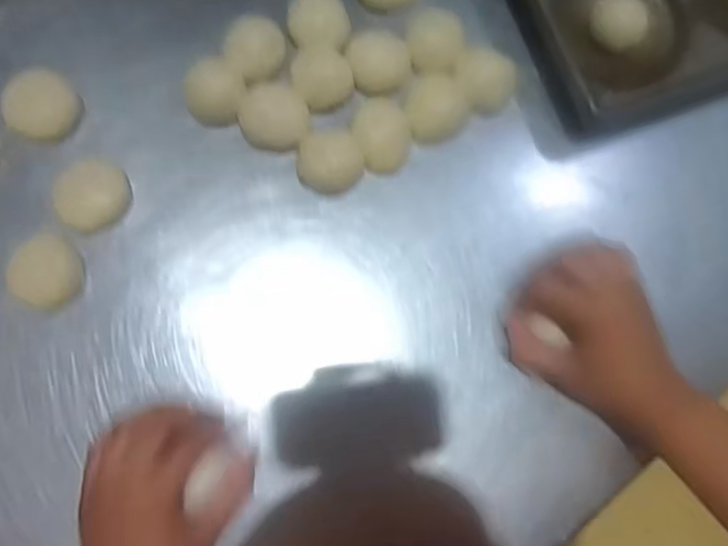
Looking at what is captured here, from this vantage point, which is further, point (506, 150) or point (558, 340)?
point (506, 150)

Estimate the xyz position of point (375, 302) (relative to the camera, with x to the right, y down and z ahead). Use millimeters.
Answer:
(8, 22, 466)

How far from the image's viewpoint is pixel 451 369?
17.99 inches

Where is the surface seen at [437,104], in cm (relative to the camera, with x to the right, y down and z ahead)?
(5.4, -12.6, 47.8)

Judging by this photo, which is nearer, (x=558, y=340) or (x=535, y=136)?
(x=558, y=340)

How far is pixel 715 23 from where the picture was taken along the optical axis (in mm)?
506

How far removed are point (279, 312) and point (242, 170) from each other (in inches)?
4.36

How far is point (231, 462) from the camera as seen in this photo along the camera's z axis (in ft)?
1.400

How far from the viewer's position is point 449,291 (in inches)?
18.57

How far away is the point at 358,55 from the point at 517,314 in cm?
22.5

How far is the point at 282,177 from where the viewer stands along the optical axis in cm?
47.6

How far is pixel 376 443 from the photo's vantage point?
0.446 m

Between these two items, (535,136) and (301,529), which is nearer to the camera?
(301,529)

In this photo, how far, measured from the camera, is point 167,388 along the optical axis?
0.435m

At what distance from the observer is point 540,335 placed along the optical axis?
45.0 centimetres

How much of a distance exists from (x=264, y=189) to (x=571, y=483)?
308mm

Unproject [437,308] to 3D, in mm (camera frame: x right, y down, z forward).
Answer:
(53, 26, 468)

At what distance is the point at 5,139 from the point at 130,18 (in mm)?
145

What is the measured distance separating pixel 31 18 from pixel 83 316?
242mm

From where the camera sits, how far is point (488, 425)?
45.5 cm

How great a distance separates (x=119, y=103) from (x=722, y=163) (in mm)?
476
